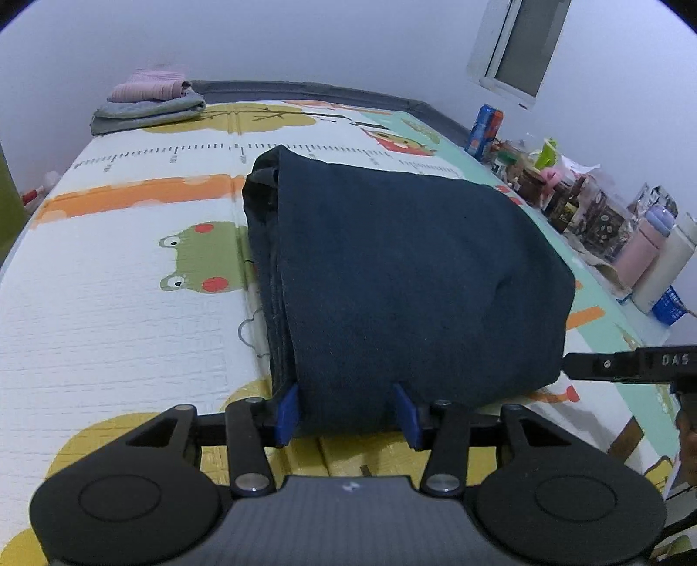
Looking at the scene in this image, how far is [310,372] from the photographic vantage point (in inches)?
5.87

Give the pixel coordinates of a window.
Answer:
(518, 44)

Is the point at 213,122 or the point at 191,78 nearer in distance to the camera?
the point at 213,122

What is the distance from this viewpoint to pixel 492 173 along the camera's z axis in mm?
716

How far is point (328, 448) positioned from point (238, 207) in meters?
0.281

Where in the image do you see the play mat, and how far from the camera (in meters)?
(109, 313), 0.215 meters

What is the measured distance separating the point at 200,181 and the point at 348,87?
1823mm

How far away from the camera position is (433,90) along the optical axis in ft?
5.827

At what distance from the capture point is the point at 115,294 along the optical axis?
9.01 inches

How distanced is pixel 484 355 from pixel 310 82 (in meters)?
2.010

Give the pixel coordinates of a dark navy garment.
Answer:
(392,269)

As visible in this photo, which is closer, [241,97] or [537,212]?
[537,212]

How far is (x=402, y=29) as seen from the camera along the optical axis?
1.461m

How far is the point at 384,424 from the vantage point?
166 millimetres

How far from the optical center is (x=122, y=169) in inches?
14.49

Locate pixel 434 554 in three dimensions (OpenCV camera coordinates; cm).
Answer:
(1.4, 4.0, 3.9)

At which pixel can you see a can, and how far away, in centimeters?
(481,133), 73.0 centimeters

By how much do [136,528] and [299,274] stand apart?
0.449 ft

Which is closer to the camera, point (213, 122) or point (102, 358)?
point (102, 358)

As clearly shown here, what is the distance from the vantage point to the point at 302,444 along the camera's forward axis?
0.604 ft

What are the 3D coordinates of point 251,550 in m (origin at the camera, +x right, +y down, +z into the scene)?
(-0.016, 0.039, 0.039)
